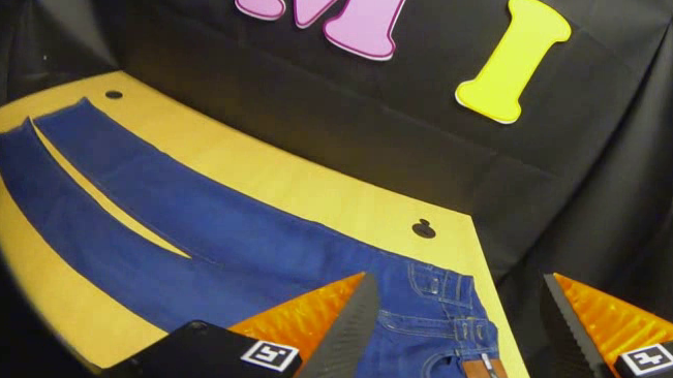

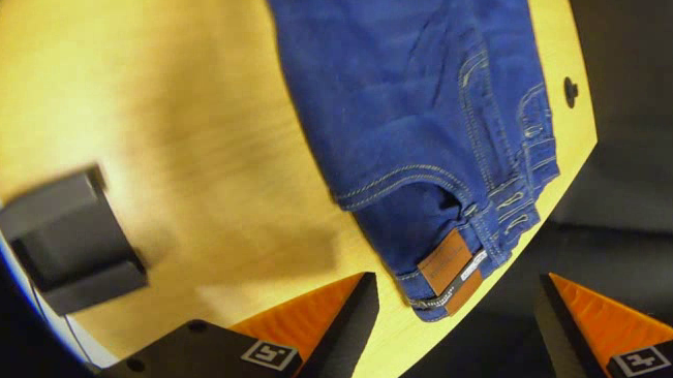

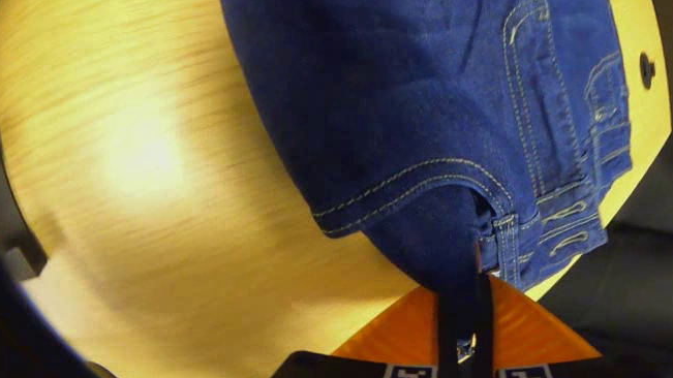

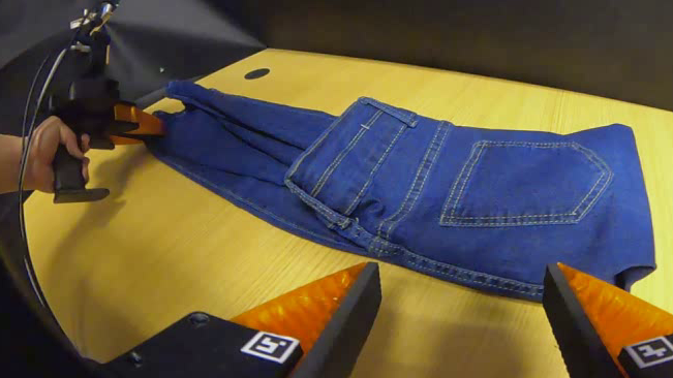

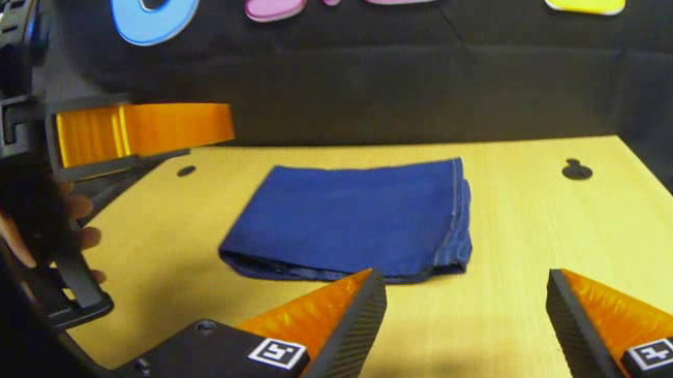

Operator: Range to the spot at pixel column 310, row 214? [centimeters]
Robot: 49.3
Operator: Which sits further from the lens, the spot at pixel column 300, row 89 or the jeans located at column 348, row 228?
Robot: spot at pixel column 300, row 89
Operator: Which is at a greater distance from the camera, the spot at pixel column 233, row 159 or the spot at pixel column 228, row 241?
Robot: spot at pixel column 233, row 159
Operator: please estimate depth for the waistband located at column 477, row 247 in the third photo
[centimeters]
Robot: 12.9
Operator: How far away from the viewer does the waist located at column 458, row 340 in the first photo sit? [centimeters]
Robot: 41.1
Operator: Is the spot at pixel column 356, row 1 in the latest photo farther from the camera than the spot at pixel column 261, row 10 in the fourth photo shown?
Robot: No.
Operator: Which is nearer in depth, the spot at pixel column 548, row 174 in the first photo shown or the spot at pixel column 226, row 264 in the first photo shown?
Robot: spot at pixel column 226, row 264 in the first photo shown
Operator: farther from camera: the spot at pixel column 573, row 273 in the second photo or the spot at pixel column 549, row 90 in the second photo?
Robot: spot at pixel column 573, row 273 in the second photo
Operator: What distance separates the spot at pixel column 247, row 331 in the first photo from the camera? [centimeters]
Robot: 11.1
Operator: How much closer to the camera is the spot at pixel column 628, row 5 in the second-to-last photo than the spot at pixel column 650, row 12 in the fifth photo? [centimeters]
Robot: 6.1
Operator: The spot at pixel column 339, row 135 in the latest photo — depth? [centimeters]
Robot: 70.2
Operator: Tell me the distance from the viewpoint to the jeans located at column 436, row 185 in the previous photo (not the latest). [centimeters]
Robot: 27.5
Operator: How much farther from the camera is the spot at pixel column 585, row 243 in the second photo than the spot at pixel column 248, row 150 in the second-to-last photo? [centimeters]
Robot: 19.0
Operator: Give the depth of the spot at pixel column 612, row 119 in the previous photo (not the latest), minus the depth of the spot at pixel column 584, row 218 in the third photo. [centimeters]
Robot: 16.6
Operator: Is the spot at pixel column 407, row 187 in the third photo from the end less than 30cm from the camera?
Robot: Yes.
